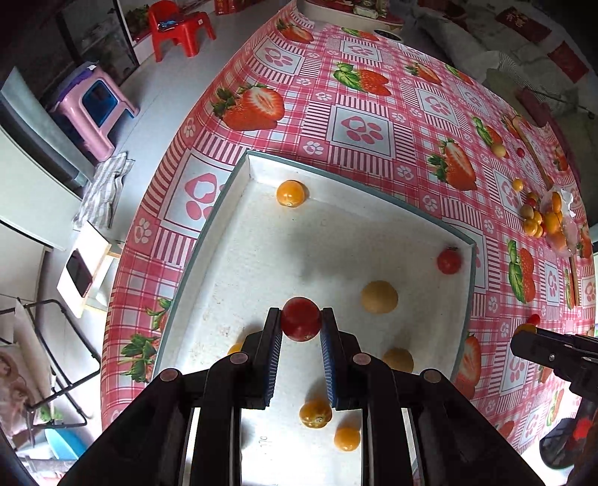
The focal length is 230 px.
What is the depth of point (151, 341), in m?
0.141
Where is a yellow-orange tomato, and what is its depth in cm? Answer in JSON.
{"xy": [316, 412], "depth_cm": 12.8}
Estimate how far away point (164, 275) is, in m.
0.154
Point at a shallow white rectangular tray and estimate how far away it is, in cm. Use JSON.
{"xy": [260, 254], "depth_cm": 17.3}
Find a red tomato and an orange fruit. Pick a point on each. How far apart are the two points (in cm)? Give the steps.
Red tomato: at (299, 317), depth ≈ 11.1 cm
Orange fruit: at (289, 193), depth ≈ 17.1 cm
Difference across the image ≈ 7.9 cm
Depth difference = 17.1 - 11.1 = 6.0 cm
Total distance = √(difference across the image² + depth difference²) = √(7.9² + 6.0²) = 9.9 cm
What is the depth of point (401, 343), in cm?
16.5
